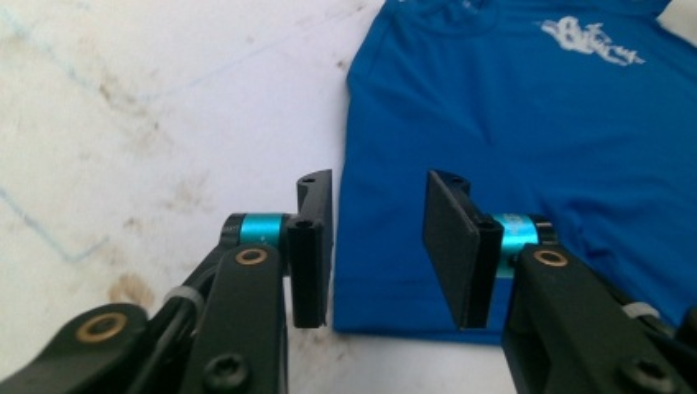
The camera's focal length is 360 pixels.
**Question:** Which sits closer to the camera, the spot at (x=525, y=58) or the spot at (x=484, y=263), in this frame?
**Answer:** the spot at (x=484, y=263)

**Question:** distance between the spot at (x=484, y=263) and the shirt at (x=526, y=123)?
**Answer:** 17.4 cm

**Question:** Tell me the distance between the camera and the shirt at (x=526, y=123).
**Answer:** 22.0 cm

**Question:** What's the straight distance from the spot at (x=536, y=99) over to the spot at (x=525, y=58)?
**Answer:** 4.8 cm

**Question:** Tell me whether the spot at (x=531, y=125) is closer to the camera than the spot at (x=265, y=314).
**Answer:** no

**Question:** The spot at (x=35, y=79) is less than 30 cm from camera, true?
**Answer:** yes

